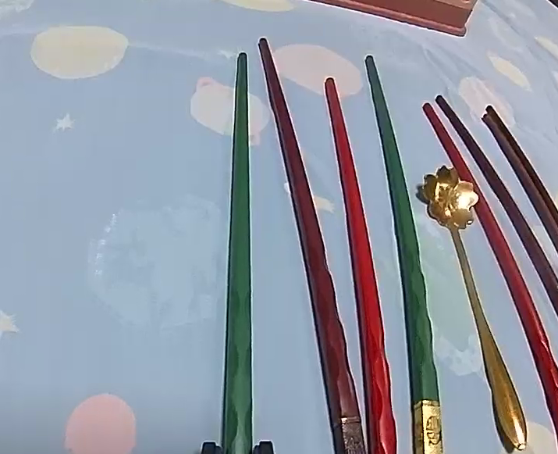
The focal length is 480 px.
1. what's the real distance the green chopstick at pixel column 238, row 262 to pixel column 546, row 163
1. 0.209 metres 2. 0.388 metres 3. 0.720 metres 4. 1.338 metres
1. 0.209 metres
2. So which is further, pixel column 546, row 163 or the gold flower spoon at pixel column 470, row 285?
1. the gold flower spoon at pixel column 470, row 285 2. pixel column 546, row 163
2. pixel column 546, row 163
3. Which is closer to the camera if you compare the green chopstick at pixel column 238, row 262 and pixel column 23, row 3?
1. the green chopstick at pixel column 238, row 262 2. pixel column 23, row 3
1. the green chopstick at pixel column 238, row 262
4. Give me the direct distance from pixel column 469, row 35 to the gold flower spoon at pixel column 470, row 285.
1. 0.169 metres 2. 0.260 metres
2. 0.260 metres
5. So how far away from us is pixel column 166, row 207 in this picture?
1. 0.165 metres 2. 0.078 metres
1. 0.165 metres
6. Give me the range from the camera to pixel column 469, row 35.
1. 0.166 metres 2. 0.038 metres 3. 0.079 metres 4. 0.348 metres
4. 0.348 metres
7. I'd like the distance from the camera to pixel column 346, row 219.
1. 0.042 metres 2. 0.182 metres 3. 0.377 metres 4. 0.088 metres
2. 0.182 metres
